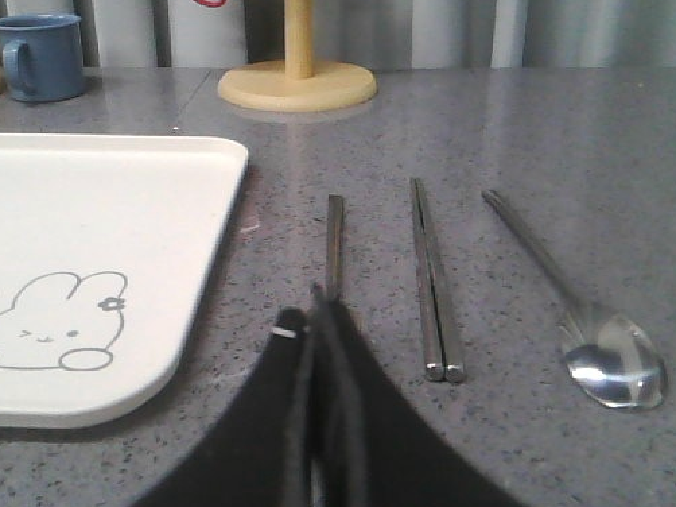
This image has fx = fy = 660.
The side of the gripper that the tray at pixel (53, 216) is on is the left.
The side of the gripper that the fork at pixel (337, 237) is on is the right.
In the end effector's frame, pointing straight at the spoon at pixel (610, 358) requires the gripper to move down.
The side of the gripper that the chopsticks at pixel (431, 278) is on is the right.
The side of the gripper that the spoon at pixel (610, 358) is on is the right.
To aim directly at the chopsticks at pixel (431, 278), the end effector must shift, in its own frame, down.
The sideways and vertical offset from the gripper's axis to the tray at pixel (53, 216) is 145 millimeters left and 83 millimeters down.
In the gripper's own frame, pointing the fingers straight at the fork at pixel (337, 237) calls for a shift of 13 millimeters right and 82 millimeters down.
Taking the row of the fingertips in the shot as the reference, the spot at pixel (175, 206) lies above it.
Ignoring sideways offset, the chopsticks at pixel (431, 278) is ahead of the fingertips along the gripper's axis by 177 millimeters.
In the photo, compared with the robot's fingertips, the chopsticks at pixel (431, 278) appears higher.
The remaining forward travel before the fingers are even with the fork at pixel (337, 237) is 216 millimeters.
